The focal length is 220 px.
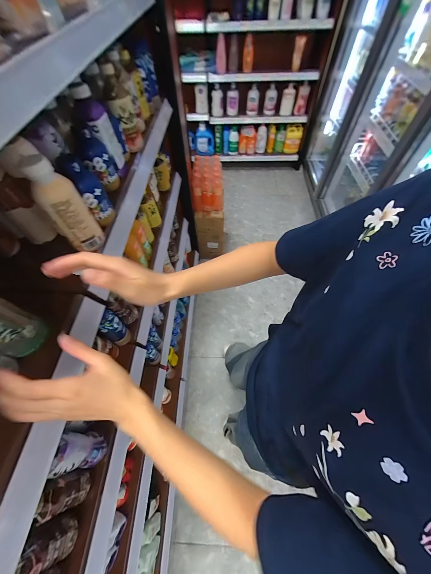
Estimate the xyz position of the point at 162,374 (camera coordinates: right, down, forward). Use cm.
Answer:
(-27.1, 45.3, 114.1)

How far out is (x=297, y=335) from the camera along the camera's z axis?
1.084 feet

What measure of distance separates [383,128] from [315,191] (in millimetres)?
620

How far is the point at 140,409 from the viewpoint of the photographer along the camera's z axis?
27.9 cm

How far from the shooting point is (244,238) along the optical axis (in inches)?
82.05

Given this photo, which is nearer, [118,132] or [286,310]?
[118,132]

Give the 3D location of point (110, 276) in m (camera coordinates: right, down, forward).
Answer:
(-0.118, -0.012, 0.248)

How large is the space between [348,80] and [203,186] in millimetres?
1681

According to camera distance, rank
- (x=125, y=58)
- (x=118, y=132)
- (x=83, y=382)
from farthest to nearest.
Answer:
(x=125, y=58) → (x=118, y=132) → (x=83, y=382)

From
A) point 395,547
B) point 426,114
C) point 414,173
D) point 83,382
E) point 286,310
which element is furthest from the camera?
point 286,310

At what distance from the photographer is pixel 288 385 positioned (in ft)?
1.04

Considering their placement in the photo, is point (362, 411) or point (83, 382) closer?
point (362, 411)

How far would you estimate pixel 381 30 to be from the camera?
1.06m

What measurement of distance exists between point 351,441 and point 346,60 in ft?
8.36

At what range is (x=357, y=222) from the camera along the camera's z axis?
0.25 meters

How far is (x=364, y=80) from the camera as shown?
1.29m

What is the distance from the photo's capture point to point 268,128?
2332 millimetres

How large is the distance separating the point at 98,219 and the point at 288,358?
1.509ft

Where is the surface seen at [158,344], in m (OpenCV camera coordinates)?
(-0.238, 0.240, 0.920)

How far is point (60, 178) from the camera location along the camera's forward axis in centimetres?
36.0

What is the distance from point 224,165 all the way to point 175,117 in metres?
1.69

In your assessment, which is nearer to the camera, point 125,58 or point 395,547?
point 395,547

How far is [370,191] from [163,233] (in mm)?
1163
